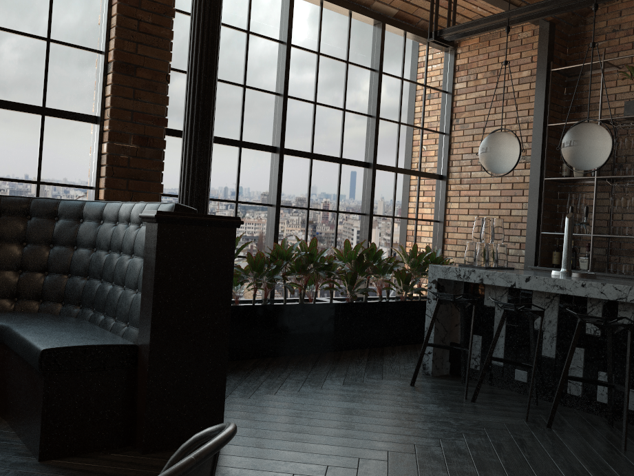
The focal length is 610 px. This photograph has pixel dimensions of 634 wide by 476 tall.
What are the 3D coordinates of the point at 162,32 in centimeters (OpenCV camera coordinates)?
(-124, -166, 492)

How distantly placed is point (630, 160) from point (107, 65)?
4.99m

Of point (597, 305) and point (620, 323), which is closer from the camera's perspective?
point (620, 323)

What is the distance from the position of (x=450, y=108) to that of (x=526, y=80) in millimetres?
1030

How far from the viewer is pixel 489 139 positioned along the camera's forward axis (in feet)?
15.9

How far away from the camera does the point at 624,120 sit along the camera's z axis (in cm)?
598

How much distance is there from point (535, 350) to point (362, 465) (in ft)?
5.34

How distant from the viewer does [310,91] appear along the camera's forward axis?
241 inches

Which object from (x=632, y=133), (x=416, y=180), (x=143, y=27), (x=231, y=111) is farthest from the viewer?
(x=416, y=180)

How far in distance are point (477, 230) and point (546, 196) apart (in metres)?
1.91

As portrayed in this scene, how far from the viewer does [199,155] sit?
3.94 m

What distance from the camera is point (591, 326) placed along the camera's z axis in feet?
13.5

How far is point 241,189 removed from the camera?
5.69 m

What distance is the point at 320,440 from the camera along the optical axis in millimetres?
3258

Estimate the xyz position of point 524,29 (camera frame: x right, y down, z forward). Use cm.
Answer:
(227, -228, 663)

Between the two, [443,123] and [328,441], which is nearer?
[328,441]

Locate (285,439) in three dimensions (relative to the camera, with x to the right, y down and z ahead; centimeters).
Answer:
(-17, 106, 324)

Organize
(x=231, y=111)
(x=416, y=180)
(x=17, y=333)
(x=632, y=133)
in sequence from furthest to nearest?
(x=416, y=180), (x=632, y=133), (x=231, y=111), (x=17, y=333)

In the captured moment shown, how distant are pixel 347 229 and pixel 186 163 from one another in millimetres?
2847

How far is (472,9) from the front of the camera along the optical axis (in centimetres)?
674

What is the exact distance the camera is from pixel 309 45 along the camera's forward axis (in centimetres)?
609

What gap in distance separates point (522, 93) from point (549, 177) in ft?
3.16

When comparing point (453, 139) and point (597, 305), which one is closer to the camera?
point (597, 305)
